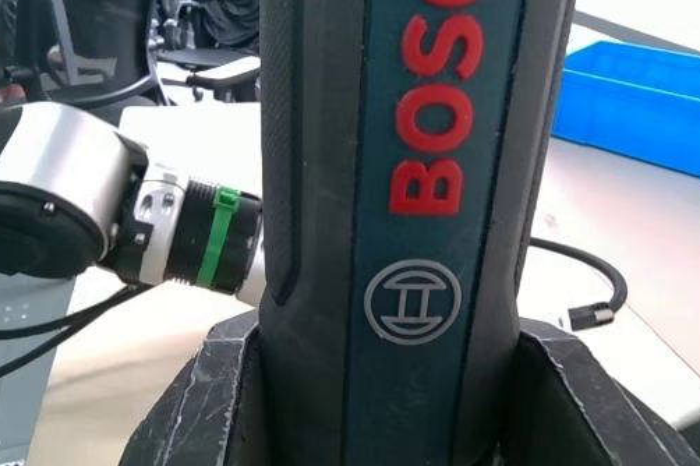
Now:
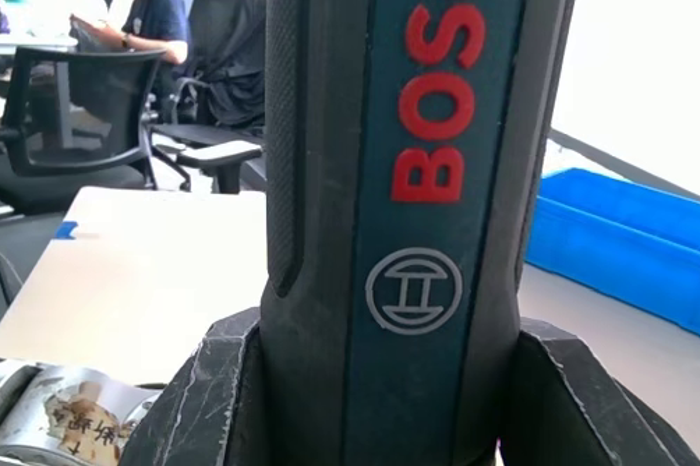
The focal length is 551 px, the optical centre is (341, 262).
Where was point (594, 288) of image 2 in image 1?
[624, 153]
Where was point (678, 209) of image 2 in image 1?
out of view
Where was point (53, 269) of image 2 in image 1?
hidden
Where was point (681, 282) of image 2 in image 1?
out of view
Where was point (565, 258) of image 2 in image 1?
[595, 128]
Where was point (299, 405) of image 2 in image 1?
on the gripper
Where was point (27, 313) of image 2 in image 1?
hidden
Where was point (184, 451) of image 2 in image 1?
on the gripper
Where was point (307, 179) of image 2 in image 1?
on the gripper
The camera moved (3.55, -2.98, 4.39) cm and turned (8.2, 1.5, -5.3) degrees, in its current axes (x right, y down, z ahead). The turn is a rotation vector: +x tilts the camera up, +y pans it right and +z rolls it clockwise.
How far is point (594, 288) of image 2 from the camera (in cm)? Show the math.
In image 1: (624, 153)
Lens distortion: small
Corrected for the turn = (624, 153) rotated by (-8.2, -1.5, 5.3) degrees = (607, 259)
Parallax in y = 259 - 288 = -29 px
Pixels from centre = 259 - 262 = -3 px
Depth = (focal length * move down - pixels from centre * move ahead) / parallax = (551 * (-2.98) - (-3) * 4.39) / (-29) = (-1641.98 - (-13.17)) / (-29) = -1628.81 / (-29) = 56.2 cm
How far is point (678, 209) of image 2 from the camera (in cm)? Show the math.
In image 1: out of view, so can't triangulate
Depth: about 64.4 cm
